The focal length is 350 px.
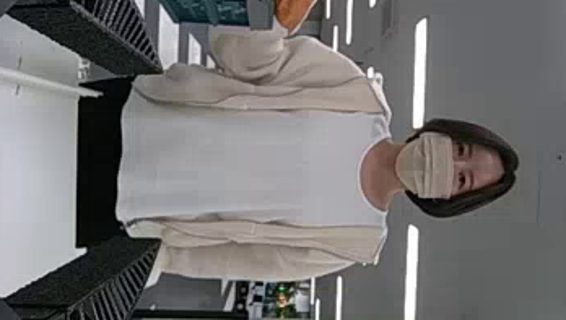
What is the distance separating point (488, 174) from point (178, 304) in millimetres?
3826

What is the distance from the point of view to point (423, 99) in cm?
399.3

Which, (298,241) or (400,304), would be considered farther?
(400,304)

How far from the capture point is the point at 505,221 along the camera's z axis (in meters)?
2.492

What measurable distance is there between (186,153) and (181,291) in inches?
146.69

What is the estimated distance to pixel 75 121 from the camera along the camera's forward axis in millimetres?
609

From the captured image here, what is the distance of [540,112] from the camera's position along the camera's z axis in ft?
7.194

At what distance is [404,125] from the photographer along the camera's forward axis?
4.627 m

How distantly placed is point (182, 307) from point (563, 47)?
13.700 ft

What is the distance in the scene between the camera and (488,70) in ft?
9.045

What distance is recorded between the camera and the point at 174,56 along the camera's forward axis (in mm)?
3462

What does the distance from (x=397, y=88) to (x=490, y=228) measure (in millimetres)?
2726

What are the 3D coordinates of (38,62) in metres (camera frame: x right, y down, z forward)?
(-0.367, -0.147, 0.523)

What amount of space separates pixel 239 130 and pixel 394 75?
484.2 cm

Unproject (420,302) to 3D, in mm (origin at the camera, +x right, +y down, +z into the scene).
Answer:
(1506, 1571, 3862)

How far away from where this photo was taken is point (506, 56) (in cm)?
255.3

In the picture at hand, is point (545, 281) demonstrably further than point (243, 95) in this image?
Yes

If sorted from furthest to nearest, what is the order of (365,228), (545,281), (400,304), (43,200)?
1. (400,304)
2. (545,281)
3. (365,228)
4. (43,200)

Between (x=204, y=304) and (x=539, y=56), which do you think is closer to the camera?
(x=539, y=56)

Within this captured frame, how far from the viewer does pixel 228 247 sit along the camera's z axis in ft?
2.689

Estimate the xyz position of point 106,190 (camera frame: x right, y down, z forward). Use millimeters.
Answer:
(-363, 64, 725)

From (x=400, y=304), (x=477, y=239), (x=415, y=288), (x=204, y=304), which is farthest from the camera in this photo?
(x=204, y=304)

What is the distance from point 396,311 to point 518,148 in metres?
3.074
